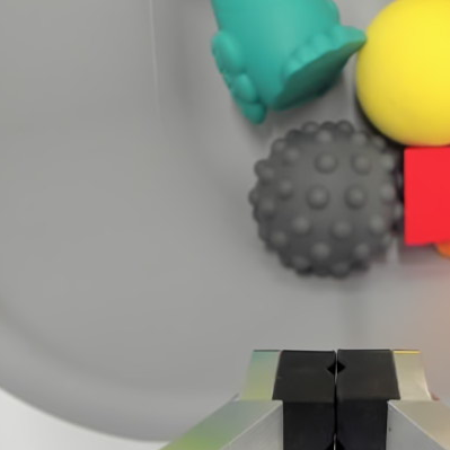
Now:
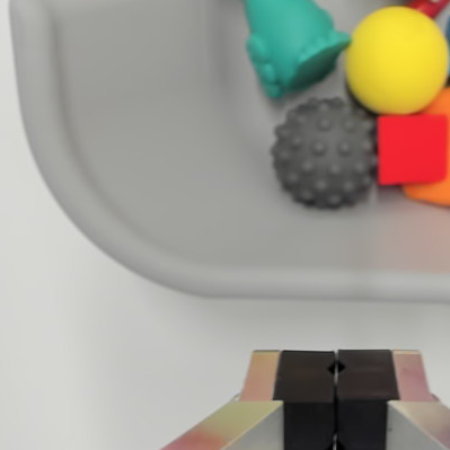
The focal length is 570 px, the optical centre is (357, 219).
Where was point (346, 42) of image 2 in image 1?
[359, 42]
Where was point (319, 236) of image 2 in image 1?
[318, 325]
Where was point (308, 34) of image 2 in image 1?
[302, 30]
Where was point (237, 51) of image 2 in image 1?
[204, 55]
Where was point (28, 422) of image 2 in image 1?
out of view
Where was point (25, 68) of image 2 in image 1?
out of view
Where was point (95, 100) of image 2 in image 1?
out of view
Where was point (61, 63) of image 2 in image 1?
out of view
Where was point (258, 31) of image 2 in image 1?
[230, 25]
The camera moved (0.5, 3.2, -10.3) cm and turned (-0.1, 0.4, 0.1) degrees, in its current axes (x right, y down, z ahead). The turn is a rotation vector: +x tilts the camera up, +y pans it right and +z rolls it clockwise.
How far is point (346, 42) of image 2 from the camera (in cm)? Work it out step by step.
In image 1: (359, 42)
Lens distortion: small
Corrected for the turn = (359, 42) rotated by (0.1, -0.4, -0.1) degrees = (355, 41)
Shift in x = 355 - 346 = 9 px, too small to triangulate
Depth ≈ 32.6 cm
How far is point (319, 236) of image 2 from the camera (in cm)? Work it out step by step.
In image 1: (318, 325)
Lens distortion: small
Corrected for the turn = (318, 325) rotated by (0.1, -0.4, -0.1) degrees = (314, 324)
Shift in y = 324 - 236 = 88 px
Pixels from centre = 324 - 219 = 105 px
Depth = (focal length · move down - pixels from centre · move ahead) / shift = (570 · 3.2 - 105 · (-10.3)) / 88 = (1824 - (-1081.5)) / 88 = 2905.5 / 88 = 33.0 cm
